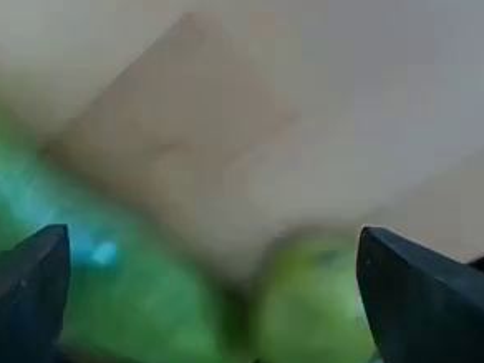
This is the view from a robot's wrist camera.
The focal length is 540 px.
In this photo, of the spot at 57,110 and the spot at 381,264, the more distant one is the spot at 57,110.
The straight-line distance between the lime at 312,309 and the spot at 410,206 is 4.8 cm.
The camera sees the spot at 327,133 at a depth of 17.6 cm.
